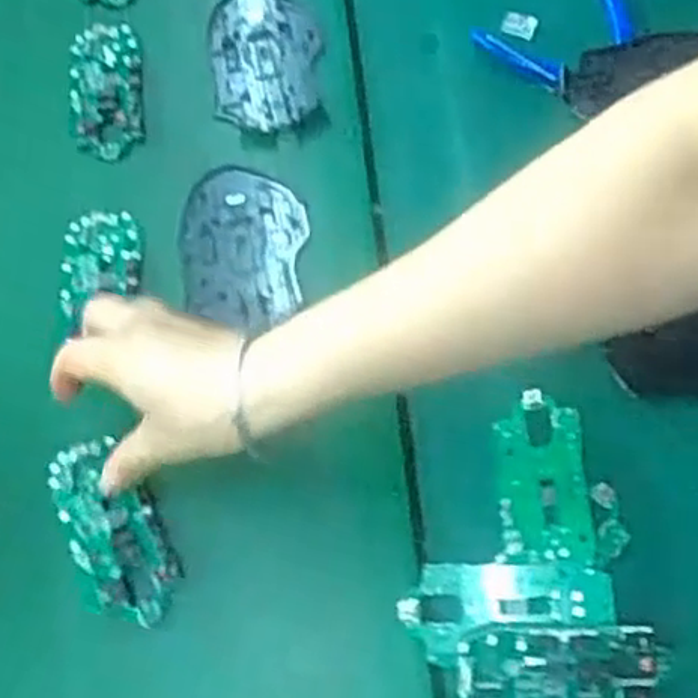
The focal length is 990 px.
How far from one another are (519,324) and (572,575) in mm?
149

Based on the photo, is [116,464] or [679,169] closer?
[679,169]

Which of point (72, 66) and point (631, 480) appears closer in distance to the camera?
point (631, 480)

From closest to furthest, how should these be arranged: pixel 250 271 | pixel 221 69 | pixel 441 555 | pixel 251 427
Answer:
pixel 251 427 < pixel 441 555 < pixel 250 271 < pixel 221 69

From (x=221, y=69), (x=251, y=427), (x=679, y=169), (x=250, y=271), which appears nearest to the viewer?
(x=679, y=169)

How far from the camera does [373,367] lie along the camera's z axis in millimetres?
413

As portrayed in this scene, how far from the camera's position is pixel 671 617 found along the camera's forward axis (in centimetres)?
48.6

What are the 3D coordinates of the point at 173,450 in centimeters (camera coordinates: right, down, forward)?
(-8.0, 4.6, 46.3)

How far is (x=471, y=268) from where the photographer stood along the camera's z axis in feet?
1.268

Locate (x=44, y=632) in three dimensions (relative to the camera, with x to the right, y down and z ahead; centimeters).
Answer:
(-17.6, 16.3, 59.4)

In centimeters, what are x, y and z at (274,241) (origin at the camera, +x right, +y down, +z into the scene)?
(-4.3, -6.3, 57.6)

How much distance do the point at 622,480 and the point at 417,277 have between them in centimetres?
18.2

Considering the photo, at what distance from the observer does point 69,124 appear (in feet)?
2.049

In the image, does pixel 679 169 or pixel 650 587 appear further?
pixel 650 587

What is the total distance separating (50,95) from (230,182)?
0.453 feet

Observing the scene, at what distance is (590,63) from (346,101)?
151mm

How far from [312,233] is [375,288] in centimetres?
16.6

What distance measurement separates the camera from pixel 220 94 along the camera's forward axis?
62.6 centimetres

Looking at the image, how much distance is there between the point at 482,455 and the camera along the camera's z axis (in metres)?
0.513

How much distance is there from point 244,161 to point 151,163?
57 mm

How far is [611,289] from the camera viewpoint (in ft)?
1.216

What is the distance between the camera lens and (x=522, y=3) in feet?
2.084

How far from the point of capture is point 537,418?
51.0cm
